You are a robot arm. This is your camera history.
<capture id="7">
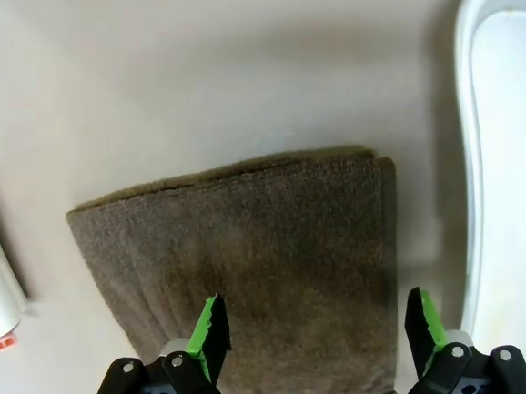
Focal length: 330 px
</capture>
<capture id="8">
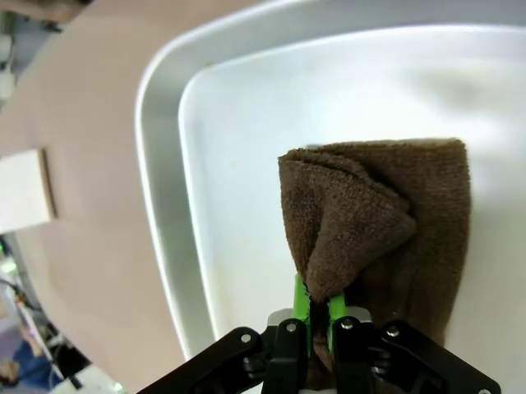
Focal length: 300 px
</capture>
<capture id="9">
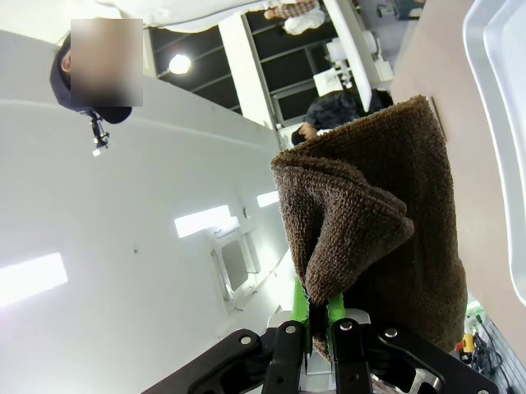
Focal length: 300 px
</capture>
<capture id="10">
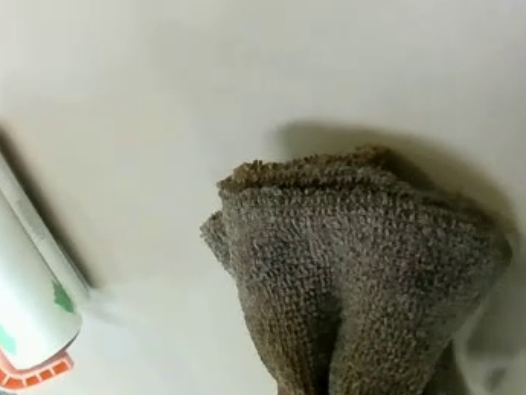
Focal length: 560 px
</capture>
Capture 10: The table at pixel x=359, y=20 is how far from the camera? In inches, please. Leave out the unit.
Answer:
4.5
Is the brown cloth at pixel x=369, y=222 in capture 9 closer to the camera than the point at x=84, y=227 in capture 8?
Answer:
Yes
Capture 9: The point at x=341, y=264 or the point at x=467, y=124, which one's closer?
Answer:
point at x=341, y=264
